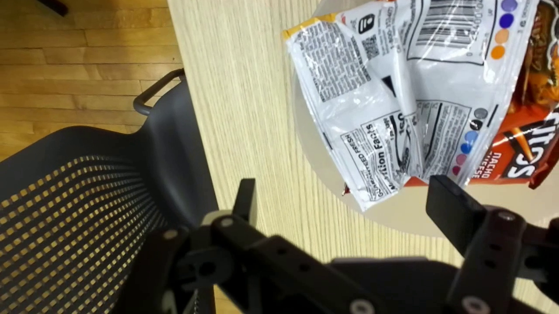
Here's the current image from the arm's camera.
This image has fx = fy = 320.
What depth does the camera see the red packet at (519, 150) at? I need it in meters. Roughly 0.194 meters from the viewpoint.
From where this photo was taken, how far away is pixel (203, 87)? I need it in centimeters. The depth is 31.7 centimeters.
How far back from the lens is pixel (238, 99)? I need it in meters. Its depth is about 0.314 meters.
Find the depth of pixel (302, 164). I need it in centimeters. The depth is 33.0 centimeters.
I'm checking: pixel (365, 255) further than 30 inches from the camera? nope
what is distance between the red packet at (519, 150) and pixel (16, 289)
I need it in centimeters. Just about 58.1 centimeters.
